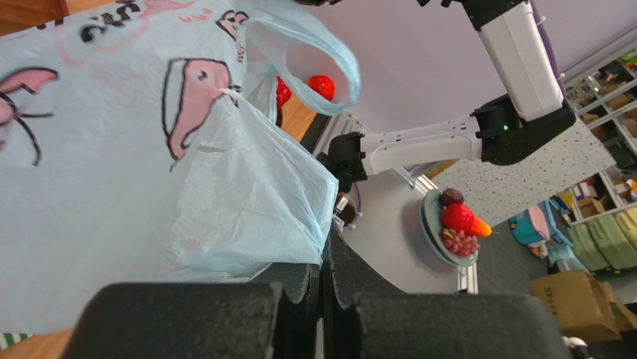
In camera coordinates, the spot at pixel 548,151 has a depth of 221 cm.
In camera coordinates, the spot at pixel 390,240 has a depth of 75 cm.
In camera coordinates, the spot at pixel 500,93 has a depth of 76 cm.
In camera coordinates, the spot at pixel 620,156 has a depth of 386 cm.
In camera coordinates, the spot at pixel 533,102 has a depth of 44 cm.
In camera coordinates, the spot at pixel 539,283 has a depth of 307 cm.
